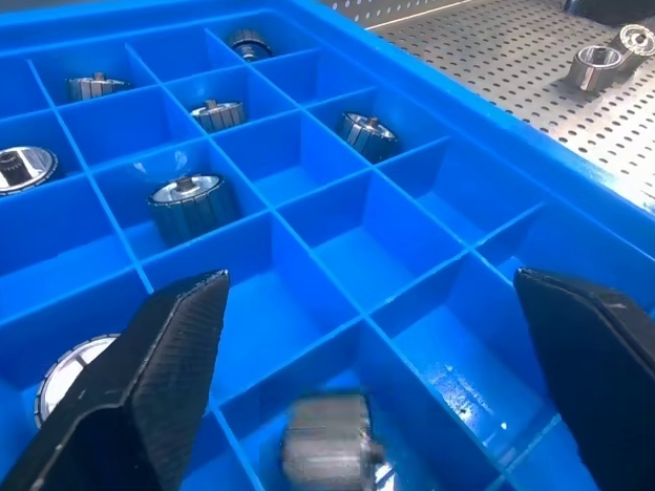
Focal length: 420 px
- Tell me how far into the scene the spot at pixel (540,29) sits, measured from the camera.
- About 47.2 cm.
- In this picture, how far from the camera is the spot at pixel (455,287)?
- About 17.5 cm.
- How far does the spot at pixel (576,64) sit from the roller at (328,454)?
- About 42.0 cm.
- Estimate depth: the roller at (328,454).
- About 11.6 cm.
- From where this photo was taken, how far away is the spot at pixel (576,64)?
- About 38.2 cm.
- Is the spot at pixel (606,176) farther from the camera than the spot at pixel (531,255)?
- No.
- Which one is more in the foreground, the spot at pixel (410,106) or the spot at pixel (614,122)?
- The spot at pixel (410,106).
- Measure the spot at pixel (455,287) to the spot at pixel (531,255), straight line.
- About 4.7 cm.
